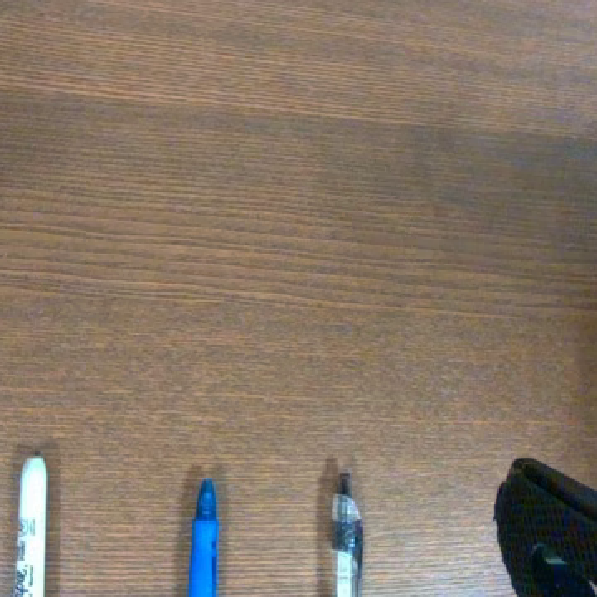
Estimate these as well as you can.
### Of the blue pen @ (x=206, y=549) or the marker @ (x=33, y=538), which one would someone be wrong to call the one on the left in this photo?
the blue pen

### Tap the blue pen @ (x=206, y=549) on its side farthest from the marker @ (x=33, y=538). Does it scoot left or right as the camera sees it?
left

